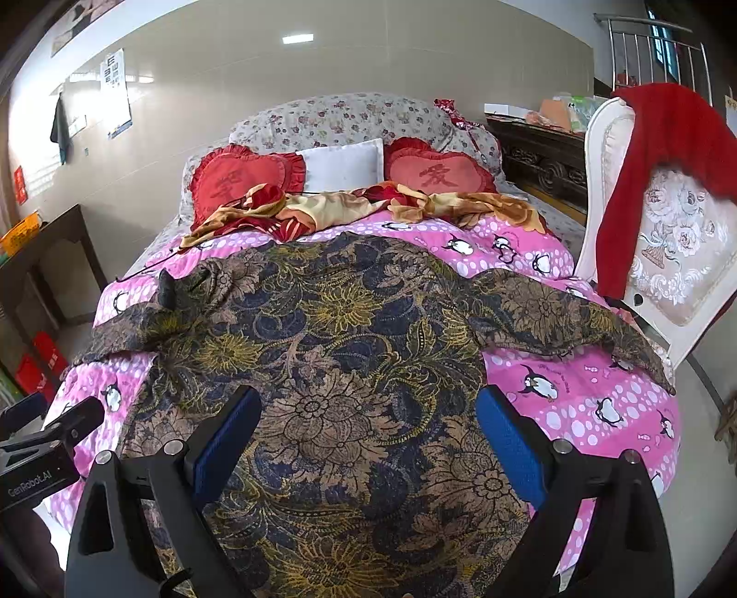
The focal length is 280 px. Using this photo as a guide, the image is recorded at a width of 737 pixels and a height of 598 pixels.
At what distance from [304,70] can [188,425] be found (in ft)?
4.158

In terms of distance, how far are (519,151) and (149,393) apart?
1.532m

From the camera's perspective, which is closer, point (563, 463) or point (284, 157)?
point (563, 463)

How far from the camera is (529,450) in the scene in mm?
65

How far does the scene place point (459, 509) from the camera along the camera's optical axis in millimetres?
180

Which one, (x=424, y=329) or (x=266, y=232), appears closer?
(x=424, y=329)

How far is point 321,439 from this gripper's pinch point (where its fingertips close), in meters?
0.150

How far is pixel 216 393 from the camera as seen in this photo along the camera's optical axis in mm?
284

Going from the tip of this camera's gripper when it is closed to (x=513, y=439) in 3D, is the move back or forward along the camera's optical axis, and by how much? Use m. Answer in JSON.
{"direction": "back", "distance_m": 0.055}

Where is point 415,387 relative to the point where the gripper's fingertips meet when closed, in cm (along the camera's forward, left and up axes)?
(15.3, -4.6, -4.4)

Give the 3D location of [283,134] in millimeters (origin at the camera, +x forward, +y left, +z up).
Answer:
(823, 299, 613)

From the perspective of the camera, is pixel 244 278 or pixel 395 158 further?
pixel 395 158

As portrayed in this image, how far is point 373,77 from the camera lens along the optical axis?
2.948 ft

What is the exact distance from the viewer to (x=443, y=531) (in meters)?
0.166

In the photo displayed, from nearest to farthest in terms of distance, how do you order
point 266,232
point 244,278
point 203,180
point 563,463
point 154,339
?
point 563,463
point 154,339
point 244,278
point 266,232
point 203,180

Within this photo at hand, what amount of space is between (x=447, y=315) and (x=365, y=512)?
0.238 m

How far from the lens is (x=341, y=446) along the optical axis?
23.8 centimetres

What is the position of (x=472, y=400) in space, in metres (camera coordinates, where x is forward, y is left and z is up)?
(0.264, -0.104, -0.093)

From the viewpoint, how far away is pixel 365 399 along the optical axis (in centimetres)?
27.7

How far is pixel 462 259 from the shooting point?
1.440 feet

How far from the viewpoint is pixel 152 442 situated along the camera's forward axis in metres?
0.224

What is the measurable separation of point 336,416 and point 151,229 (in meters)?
1.547

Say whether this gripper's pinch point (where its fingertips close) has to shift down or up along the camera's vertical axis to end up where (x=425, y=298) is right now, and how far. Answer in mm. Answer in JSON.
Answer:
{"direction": "up", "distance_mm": 51}

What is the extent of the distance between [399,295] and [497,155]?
0.999m

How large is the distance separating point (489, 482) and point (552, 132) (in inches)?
50.01

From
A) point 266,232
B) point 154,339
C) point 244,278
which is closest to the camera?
point 154,339

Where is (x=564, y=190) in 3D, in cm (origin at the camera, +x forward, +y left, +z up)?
(90.6, -81.8, 50.0)
